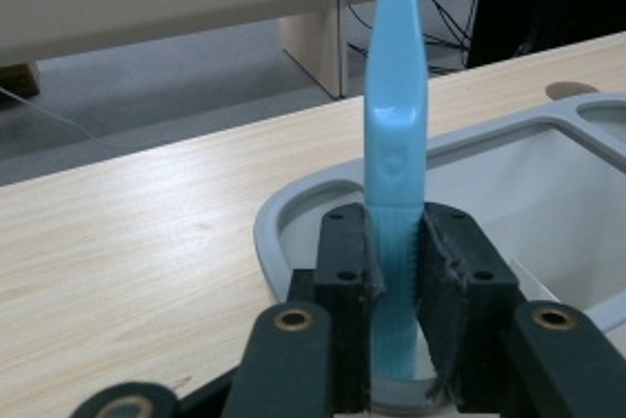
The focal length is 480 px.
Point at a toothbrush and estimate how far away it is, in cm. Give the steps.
Location: (396, 74)
Edges: (365, 161), (425, 161)
Apparent size = 425 - 365 = 60 px
True size ~ 1.2 cm
Distance from the camera = focal length * true size / apparent size = 480 * 1.2 / 60 = 9.6 cm
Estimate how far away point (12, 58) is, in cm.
126.0
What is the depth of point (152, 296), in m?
0.250
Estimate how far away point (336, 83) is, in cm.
164.8
